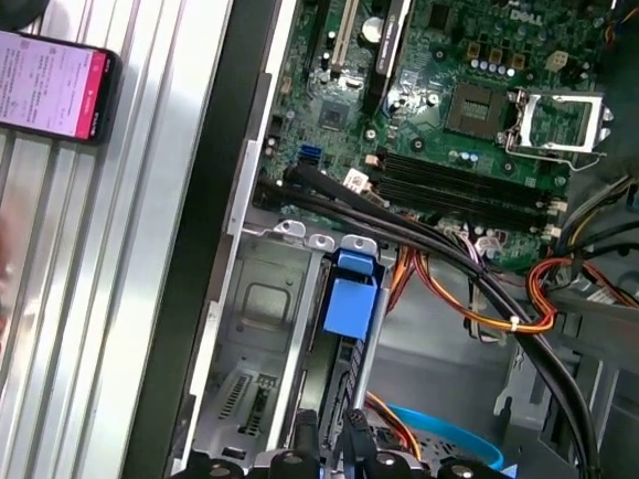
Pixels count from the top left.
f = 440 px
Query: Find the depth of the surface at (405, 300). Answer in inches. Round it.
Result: That's 15 inches.
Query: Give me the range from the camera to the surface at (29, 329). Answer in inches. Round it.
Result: About 14 inches.
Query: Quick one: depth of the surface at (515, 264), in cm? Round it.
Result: Looks like 35 centimetres.
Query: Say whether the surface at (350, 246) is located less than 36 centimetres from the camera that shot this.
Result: Yes.
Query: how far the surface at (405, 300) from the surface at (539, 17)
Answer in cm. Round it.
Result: Approximately 25 centimetres.
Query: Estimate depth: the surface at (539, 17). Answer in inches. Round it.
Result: Approximately 14 inches.
